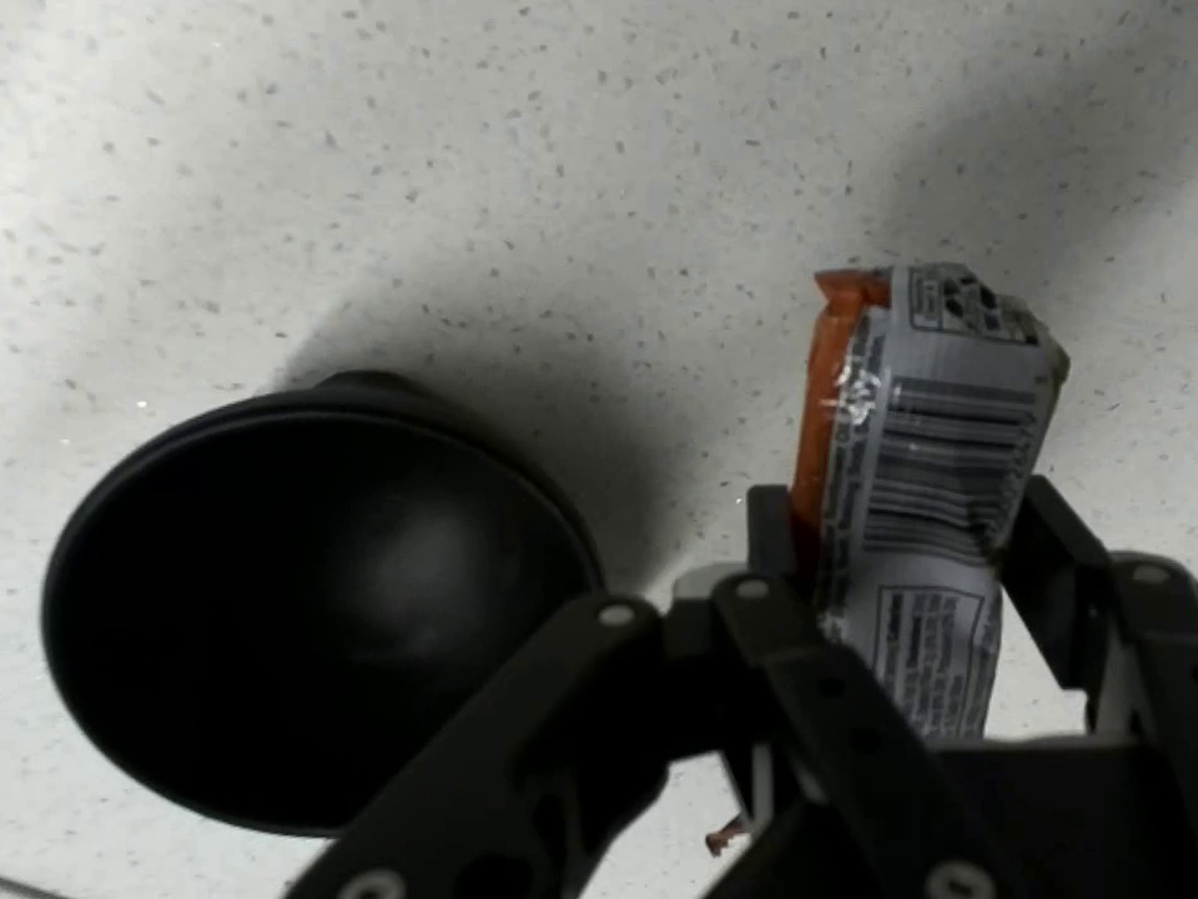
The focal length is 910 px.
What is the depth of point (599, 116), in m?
0.233
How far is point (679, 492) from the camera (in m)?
0.285
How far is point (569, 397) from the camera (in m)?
0.264
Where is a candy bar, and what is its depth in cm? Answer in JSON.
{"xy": [931, 493], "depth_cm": 14.8}
